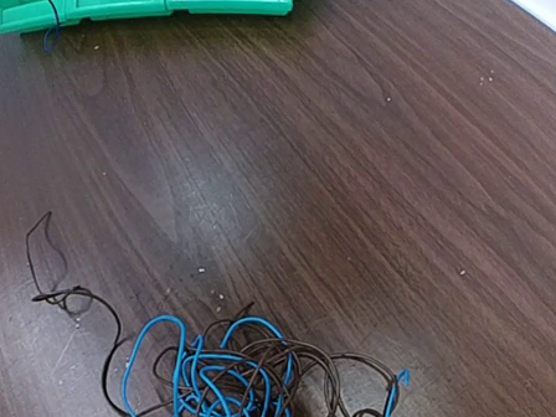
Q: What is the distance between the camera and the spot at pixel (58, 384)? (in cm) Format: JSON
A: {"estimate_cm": 22.8}
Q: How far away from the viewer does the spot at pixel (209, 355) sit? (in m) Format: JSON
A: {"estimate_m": 0.210}
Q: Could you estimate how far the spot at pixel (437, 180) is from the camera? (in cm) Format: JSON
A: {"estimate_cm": 27.6}
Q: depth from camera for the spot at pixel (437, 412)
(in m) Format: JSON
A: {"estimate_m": 0.202}
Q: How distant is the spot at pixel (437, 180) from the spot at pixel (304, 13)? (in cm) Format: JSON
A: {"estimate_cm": 22.0}
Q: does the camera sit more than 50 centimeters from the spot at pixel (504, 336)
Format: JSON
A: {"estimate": false}
